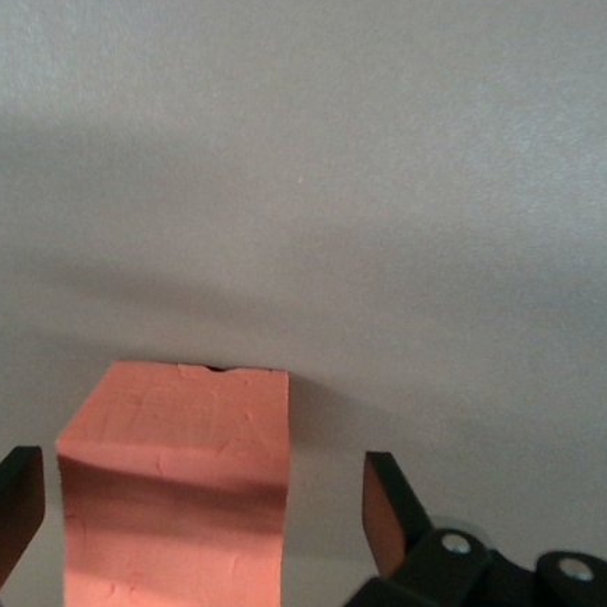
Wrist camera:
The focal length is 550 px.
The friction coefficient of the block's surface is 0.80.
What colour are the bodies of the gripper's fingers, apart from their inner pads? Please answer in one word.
Black
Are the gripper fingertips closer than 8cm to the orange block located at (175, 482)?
yes
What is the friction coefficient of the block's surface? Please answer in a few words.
It is 0.80.
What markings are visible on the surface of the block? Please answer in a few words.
Small creases and dents
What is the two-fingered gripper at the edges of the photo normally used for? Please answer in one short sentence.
It is normally used for grasping and holding objects.
